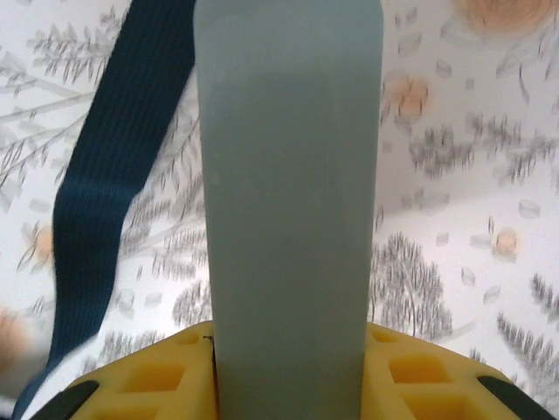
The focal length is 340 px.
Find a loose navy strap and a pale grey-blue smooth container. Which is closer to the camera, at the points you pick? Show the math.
Loose navy strap: pixel (113, 175), depth ≈ 11.6 cm
Pale grey-blue smooth container: pixel (288, 175), depth ≈ 6.2 cm
Comparison: 6.2 < 11.6
Closer: pale grey-blue smooth container
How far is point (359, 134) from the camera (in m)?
0.06
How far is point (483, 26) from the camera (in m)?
0.12
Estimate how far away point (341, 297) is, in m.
0.07
